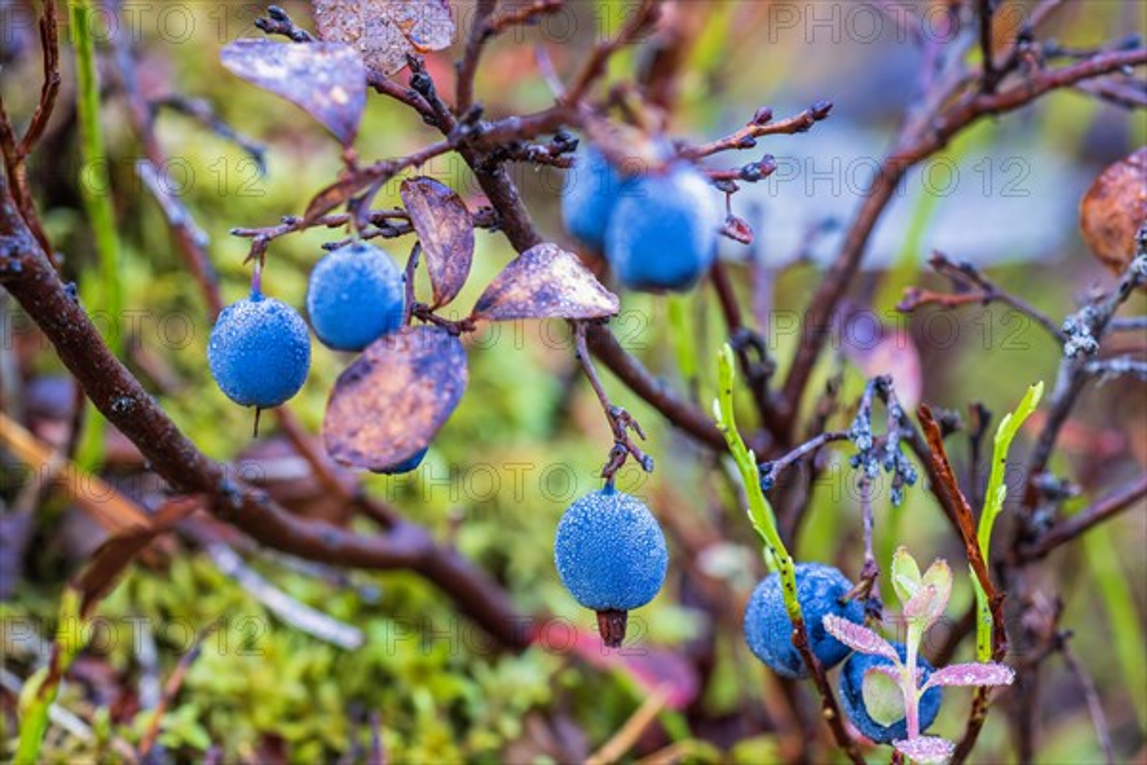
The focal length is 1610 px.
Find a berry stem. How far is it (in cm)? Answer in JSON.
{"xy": [612, 415], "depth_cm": 12.3}
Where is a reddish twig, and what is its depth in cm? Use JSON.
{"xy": [964, 524], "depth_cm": 12.7}
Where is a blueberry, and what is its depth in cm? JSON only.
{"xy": [610, 557], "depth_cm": 12.2}
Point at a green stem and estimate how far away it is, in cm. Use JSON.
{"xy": [996, 509], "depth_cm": 12.6}
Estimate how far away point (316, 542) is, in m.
0.176
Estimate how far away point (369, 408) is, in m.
0.110
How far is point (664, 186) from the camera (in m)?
0.113
